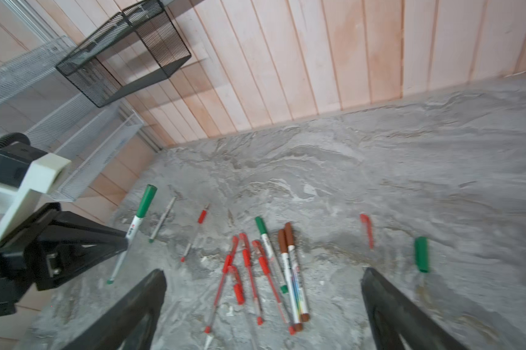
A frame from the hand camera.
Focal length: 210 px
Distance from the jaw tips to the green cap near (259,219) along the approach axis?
I'd say 25.9 cm.
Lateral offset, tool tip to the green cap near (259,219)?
0.3 cm left, approximately.
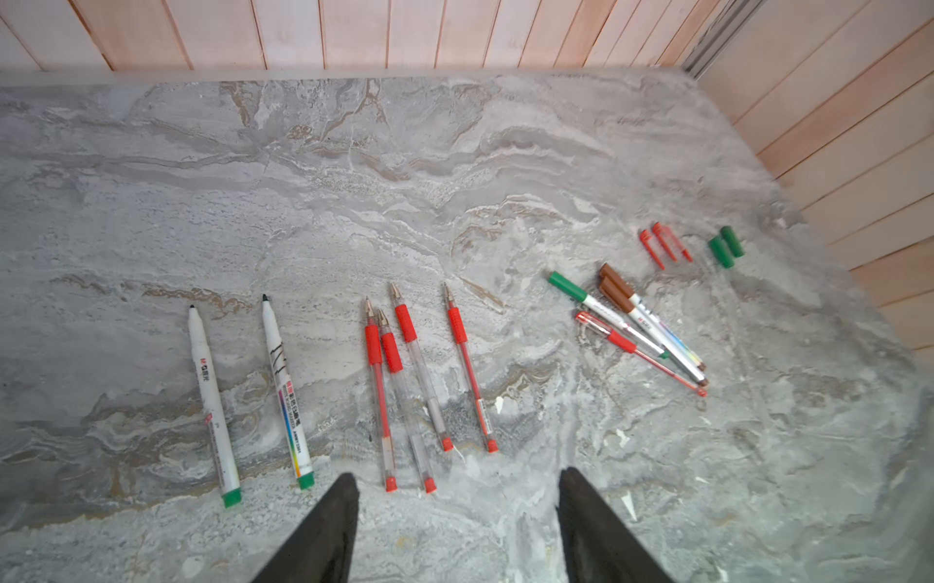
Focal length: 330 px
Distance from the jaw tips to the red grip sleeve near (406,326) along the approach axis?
I'd say 17.3 cm.
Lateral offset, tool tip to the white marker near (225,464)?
14.3 cm left, approximately.
